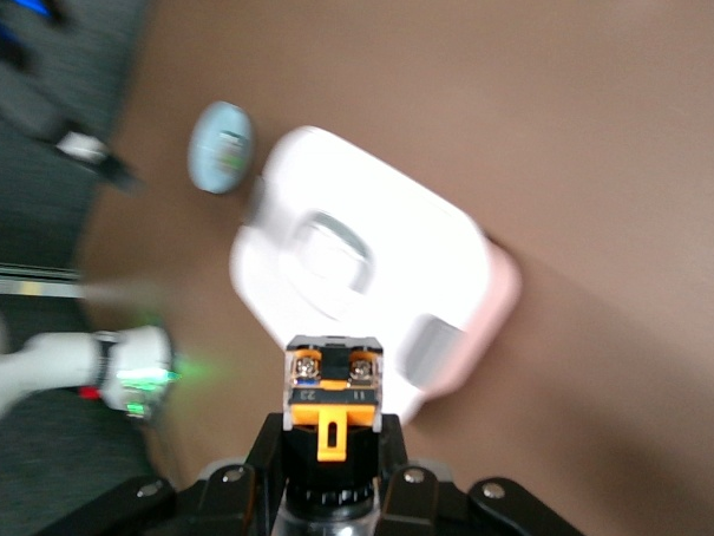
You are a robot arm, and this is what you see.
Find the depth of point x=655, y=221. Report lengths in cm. Approximately 42.6 centimetres
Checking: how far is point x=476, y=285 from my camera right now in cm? Approximately 38.3 centimetres
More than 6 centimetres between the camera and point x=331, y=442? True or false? True
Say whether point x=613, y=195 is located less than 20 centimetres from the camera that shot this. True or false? False
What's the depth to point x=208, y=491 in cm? Approximately 11.2 centimetres
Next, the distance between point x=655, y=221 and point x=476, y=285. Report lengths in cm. Approximately 19.8 centimetres
